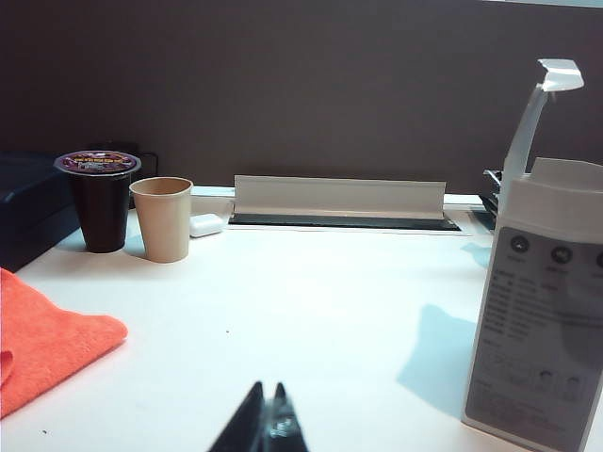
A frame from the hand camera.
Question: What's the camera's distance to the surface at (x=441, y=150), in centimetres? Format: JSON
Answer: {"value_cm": 76.7}

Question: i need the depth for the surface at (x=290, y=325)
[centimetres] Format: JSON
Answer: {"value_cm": 42.8}

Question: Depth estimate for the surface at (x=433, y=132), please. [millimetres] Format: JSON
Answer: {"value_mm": 753}

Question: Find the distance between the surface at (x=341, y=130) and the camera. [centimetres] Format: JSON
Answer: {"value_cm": 74.5}

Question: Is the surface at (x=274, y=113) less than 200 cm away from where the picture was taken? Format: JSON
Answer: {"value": true}

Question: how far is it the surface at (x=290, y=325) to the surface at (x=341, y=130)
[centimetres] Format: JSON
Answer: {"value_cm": 42.1}

